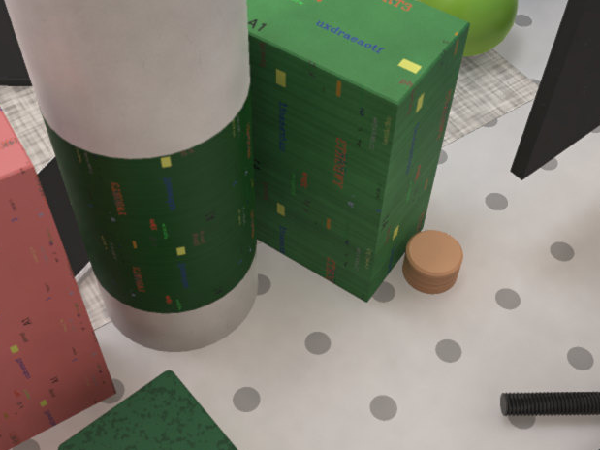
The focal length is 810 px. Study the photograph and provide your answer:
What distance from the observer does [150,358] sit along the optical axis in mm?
435

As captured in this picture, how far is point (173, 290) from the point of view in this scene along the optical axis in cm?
38.8

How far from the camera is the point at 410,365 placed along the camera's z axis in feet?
1.428

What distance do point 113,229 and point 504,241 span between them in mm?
243

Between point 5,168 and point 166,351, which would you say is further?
point 166,351

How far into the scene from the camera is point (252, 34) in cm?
35.9

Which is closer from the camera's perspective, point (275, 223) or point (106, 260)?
point (106, 260)

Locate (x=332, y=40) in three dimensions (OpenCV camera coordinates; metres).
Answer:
(0.014, -0.081, 0.357)

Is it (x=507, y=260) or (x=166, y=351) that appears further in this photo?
(x=507, y=260)

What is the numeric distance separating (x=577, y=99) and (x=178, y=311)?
218mm

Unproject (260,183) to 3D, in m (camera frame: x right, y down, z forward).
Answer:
(-0.021, -0.022, 0.438)

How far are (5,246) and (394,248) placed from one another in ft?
0.721

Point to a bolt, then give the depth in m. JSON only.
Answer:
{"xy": [553, 403], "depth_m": 0.405}

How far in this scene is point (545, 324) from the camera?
0.452 metres

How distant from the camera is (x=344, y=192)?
0.397 m

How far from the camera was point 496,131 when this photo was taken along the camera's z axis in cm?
54.1

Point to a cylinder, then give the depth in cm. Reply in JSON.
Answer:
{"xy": [432, 261], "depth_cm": 45.1}

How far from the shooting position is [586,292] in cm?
46.5

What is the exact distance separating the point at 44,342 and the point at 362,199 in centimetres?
16.0

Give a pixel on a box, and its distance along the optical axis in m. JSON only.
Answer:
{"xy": [347, 124], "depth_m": 0.361}
